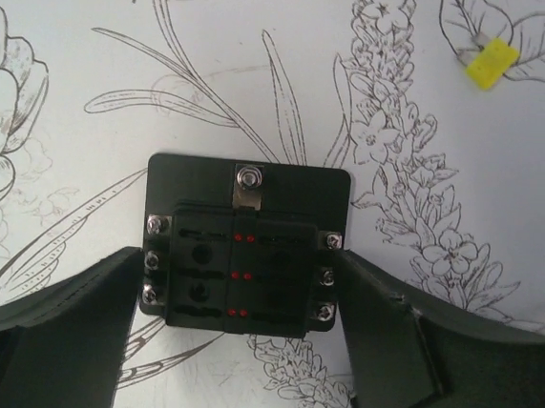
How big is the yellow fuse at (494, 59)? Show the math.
Actual span ~ 1.9 cm
Opposite edges: (475, 81), (507, 45)
Apparent span = sqrt((507 - 475)**2 + (81 - 45)**2) = 48 px
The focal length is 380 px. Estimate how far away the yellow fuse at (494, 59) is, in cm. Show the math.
Depth = focal length * actual span / apparent span = 380 * 1.9 / 48 = 15.0 cm
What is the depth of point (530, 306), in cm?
16.5
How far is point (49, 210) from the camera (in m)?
0.165
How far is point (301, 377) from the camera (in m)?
0.170
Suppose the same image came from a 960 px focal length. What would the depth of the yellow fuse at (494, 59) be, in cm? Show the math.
Depth = focal length * actual span / apparent span = 960 * 1.9 / 48 = 38.0 cm
